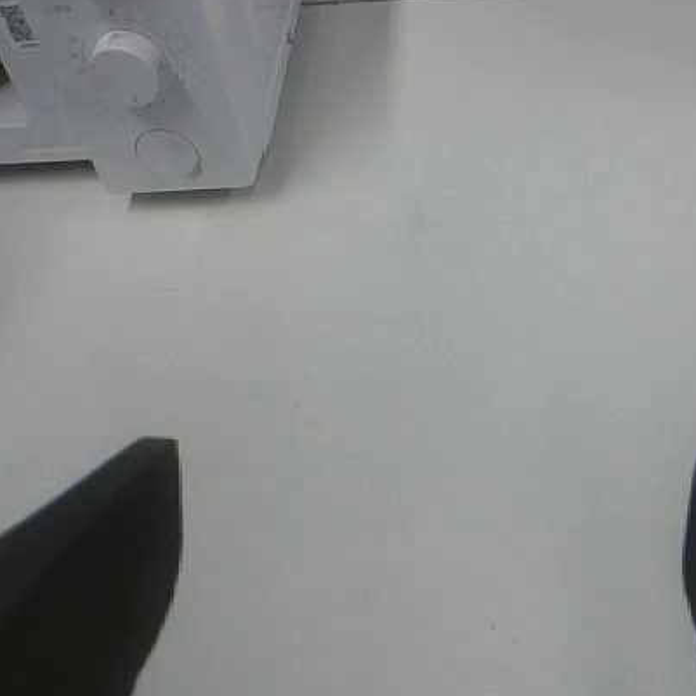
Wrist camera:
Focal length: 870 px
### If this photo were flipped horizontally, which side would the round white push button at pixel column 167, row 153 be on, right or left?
Right.

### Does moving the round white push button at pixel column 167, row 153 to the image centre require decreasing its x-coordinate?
No.

